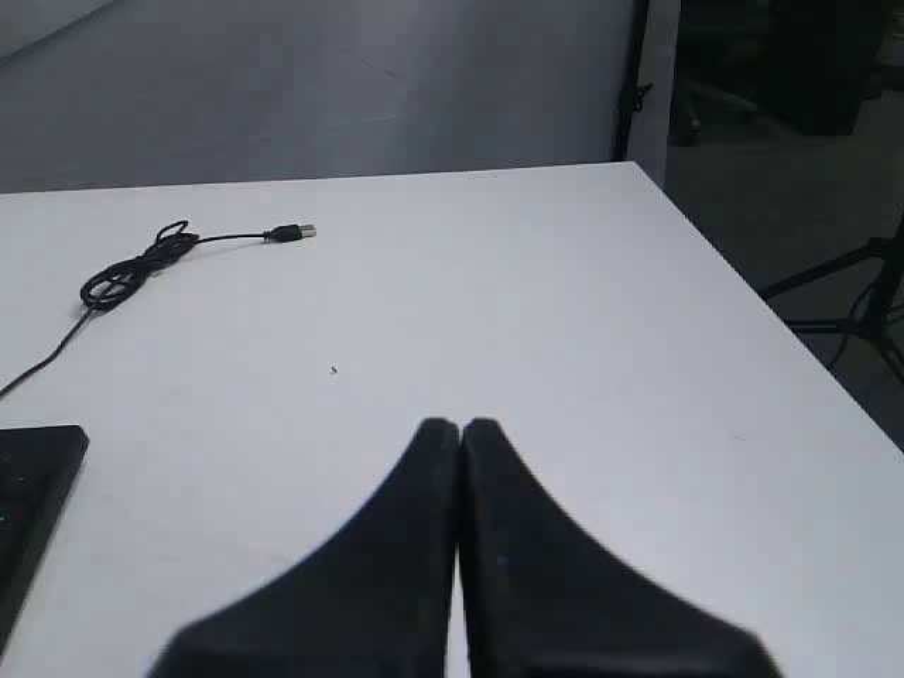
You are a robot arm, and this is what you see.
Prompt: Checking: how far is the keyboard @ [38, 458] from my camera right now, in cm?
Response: About 32.5 centimeters.

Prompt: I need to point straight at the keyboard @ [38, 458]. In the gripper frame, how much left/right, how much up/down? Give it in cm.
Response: 19.0 centimeters left / 10.4 centimeters down.

